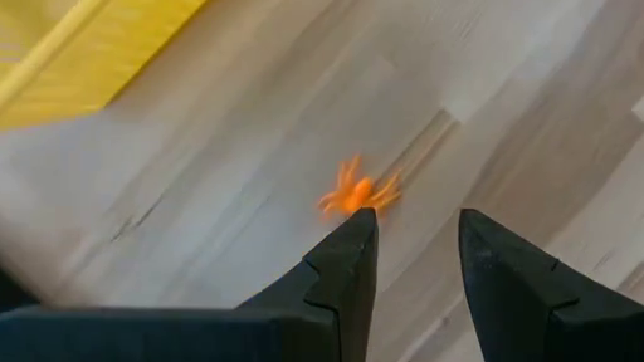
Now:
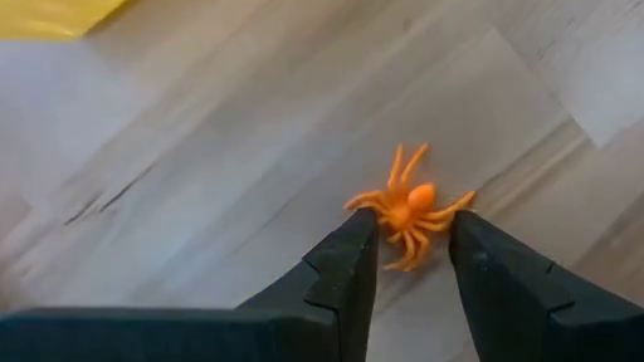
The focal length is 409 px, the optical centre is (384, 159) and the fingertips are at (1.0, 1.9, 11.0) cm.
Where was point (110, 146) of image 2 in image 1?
[135, 182]
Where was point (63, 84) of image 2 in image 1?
[94, 143]
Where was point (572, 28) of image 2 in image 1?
[435, 48]
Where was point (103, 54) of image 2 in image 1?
[123, 113]
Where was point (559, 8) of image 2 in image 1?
[424, 36]
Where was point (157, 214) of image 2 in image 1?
[175, 223]
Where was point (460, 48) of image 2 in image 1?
[364, 75]
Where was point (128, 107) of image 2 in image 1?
[144, 152]
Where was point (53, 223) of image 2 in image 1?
[103, 241]
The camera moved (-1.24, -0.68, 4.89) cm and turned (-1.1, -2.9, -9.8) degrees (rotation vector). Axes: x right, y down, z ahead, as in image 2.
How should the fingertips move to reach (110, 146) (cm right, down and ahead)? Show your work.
In image 1: (135, 182)
Lens distortion: small
Corrected for the turn = (135, 182) rotated by (1.1, 2.9, 9.8) degrees = (163, 134)
Shift in x = 163 - 110 = 53 px
Pixels from centre = 163 - 384 = -221 px
Depth = (focal length * move right - pixels from centre * move ahead) / shift = (409 * (-1.24) - (-221) * 4.89) / 53 = (-507.16 - (-1080.69)) / 53 = 573.53 / 53 = 10.8 cm
Right of the camera = (x - centre x) * depth / focal length = (110 - 384) * 10.8 / 409 = -7.2 cm
Down from the camera = (y - centre y) * depth / focal length = (146 - 159) * 10.8 / 409 = -0.3 cm
From the fingertips = (right, down, depth) - fingertips = (-7.2, -0.3, 10.8) - (1.0, 1.9, 11.0) = (-8.2, -2.2, -0.2) cm
Is that point where the fingertips would close? no
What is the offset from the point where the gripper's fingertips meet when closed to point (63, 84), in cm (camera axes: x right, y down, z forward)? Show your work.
In image 1: (94, 143)
Lens distortion: small
Corrected for the turn = (94, 143) rotated by (1.1, 2.9, 9.8) degrees = (131, 90)
Shift in x = 131 - 63 = 68 px
Pixels from centre = 131 - 384 = -253 px
Depth = (focal length * move right - pixels from centre * move ahead) / shift = (409 * (-1.24) - (-253) * 4.89) / 68 = (-507.16 - (-1237.17)) / 68 = 730.01 / 68 = 10.7 cm
Right of the camera = (x - centre x) * depth / focal length = (63 - 384) * 10.7 / 409 = -8.4 cm
Down from the camera = (y - centre y) * depth / focal length = (84 - 159) * 10.7 / 409 = -2.0 cm
From the fingertips = (right, down, depth) - fingertips = (-8.4, -2.0, 10.7) - (1.0, 1.9, 11.0) = (-9.4, -3.9, -0.3) cm
Is that point where the fingertips would close? no
